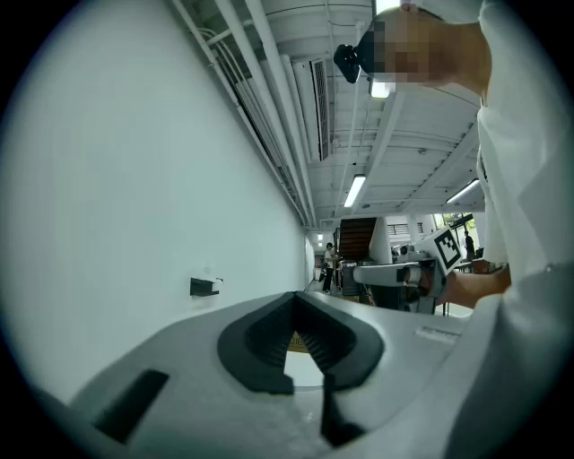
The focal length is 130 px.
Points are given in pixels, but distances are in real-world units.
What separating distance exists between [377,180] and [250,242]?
282.9cm

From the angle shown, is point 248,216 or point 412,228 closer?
point 248,216

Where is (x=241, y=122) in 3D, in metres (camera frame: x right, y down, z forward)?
(-0.500, -1.120, 1.165)

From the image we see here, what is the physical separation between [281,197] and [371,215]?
3.05 meters

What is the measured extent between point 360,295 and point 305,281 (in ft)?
6.15

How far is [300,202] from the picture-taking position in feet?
10.47

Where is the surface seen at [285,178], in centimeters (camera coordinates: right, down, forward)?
(-6.4, -87.7, 229.2)

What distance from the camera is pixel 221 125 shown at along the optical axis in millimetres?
879

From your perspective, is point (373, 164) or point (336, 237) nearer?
point (373, 164)

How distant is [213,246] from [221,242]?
0.08 metres

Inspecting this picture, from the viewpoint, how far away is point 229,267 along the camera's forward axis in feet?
3.18

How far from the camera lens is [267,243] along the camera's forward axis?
174.4cm

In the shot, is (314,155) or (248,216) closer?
(248,216)

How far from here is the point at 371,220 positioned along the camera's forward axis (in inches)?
162.31

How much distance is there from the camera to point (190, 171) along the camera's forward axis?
26.00 inches

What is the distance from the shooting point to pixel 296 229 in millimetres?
3573

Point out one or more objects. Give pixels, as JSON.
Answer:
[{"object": "black wall holder", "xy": [204, 286]}]

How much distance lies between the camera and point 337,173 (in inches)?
96.32
